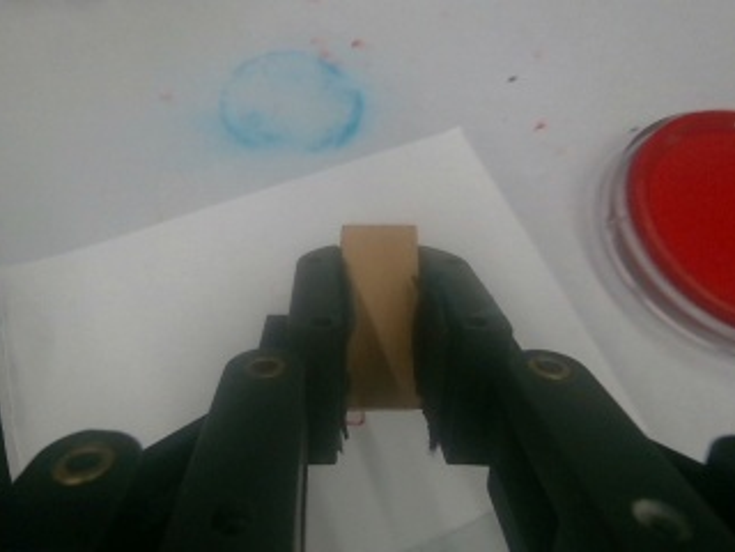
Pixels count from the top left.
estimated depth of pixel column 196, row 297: 13.8 centimetres
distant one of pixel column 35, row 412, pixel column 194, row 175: pixel column 194, row 175
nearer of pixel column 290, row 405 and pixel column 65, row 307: pixel column 290, row 405
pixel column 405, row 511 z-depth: 12.1 centimetres
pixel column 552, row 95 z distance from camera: 18.1 centimetres
